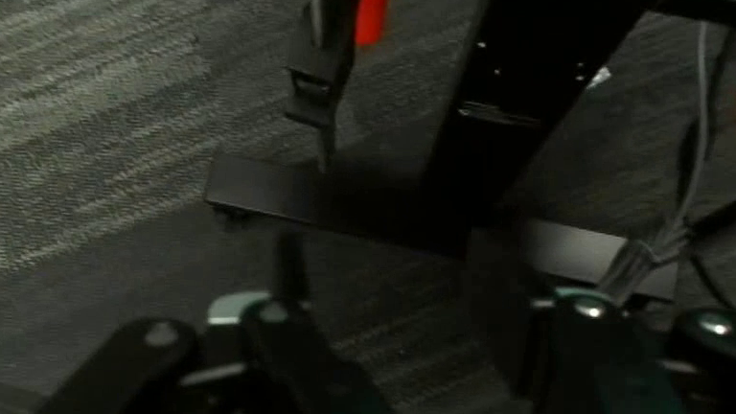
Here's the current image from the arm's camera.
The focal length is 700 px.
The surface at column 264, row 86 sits 51.8 in from the camera.
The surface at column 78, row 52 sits 52.7 in from the camera.
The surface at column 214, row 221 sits 48.4 in from the camera.
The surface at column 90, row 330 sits 45.9 in from the camera.
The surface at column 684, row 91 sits 52.2 in from the camera.
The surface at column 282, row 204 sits 46.1 in from the camera.
